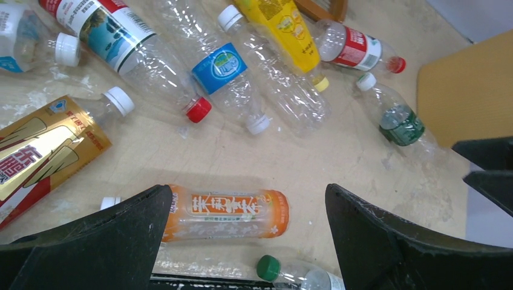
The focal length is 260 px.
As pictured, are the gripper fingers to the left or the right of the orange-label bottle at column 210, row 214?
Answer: Right
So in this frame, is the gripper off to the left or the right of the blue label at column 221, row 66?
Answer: Right
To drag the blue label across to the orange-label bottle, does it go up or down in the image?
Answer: Down
